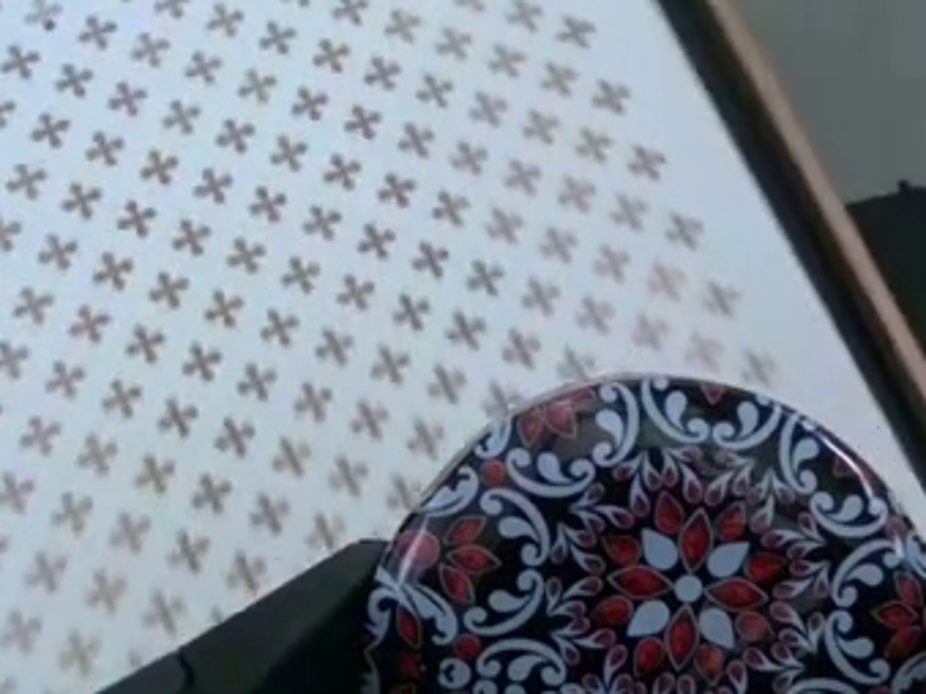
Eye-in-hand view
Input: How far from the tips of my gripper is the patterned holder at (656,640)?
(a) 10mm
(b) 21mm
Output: (b)
